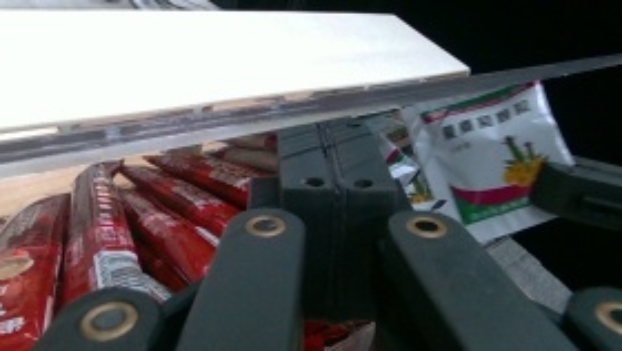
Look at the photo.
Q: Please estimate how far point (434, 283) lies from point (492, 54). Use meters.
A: Roughly 1.292 m.
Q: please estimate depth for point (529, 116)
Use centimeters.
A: Roughly 23.4 cm.
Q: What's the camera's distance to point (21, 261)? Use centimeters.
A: Roughly 13.0 cm.
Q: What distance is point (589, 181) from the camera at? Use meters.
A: Roughly 0.218 m.
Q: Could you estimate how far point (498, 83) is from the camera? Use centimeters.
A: Roughly 23.3 cm.
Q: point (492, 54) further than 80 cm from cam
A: Yes.
